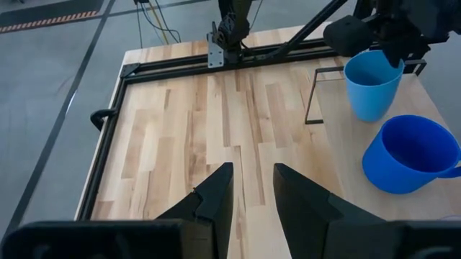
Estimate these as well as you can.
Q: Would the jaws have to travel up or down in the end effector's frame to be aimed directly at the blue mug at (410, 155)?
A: down
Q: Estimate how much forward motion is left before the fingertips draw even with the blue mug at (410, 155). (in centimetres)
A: about 21.8 centimeters
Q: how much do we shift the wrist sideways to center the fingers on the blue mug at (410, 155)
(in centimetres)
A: right by 25.6 centimeters
